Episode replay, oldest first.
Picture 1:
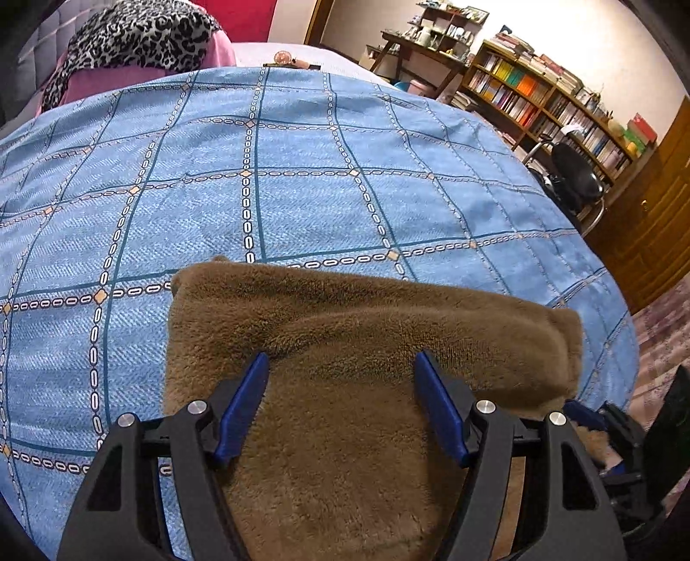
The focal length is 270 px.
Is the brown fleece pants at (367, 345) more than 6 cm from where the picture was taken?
yes

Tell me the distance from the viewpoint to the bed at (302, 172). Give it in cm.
The range from the camera to the bed at (302, 172) is 28.4 cm.

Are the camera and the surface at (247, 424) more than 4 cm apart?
yes

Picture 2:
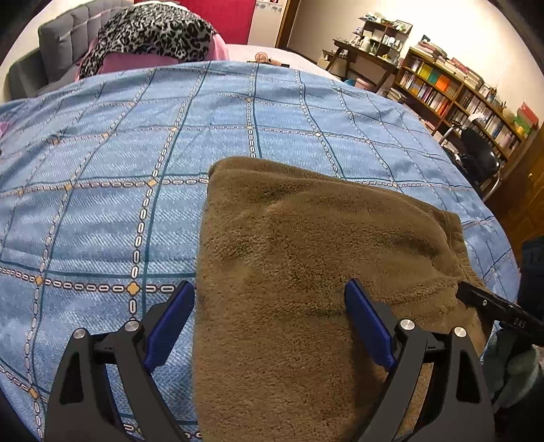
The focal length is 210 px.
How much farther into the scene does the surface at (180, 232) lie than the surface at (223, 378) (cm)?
The distance from the camera to the surface at (180, 232) minus the distance to the surface at (223, 378) comes out to 12.1 cm.

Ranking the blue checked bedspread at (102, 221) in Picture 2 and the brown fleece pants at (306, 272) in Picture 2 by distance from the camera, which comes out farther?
Ranking the blue checked bedspread at (102, 221) in Picture 2 and the brown fleece pants at (306, 272) in Picture 2 by depth, the farther comes out as the blue checked bedspread.

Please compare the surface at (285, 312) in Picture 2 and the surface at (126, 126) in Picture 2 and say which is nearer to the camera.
From the camera's viewpoint, the closer of the surface at (285, 312) in Picture 2 and the surface at (126, 126) in Picture 2 is the surface at (285, 312) in Picture 2.

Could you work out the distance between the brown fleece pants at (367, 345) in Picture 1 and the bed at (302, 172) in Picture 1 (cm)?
The 3D distance between the brown fleece pants at (367, 345) in Picture 1 and the bed at (302, 172) in Picture 1 comes to 23.9 cm.

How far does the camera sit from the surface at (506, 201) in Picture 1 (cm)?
The picture puts the surface at (506, 201) in Picture 1 at a depth of 41.1 cm.

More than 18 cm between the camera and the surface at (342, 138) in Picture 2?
yes

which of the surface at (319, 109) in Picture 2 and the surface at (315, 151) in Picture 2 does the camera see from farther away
Comparing how far the surface at (319, 109) in Picture 2 and the surface at (315, 151) in Picture 2 are from the camera, the farther is the surface at (319, 109) in Picture 2.

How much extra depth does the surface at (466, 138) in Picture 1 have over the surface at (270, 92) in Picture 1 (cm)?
How much farther the surface at (466, 138) in Picture 1 is than the surface at (270, 92) in Picture 1 from the camera: 15.5 cm.

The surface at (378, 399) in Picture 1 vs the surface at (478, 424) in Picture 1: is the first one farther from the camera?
yes

